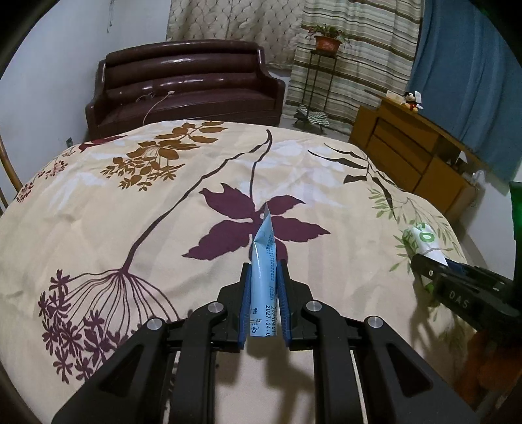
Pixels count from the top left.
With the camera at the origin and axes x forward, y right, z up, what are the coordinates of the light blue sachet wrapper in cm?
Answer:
(10.0, 0.0, -4.5)
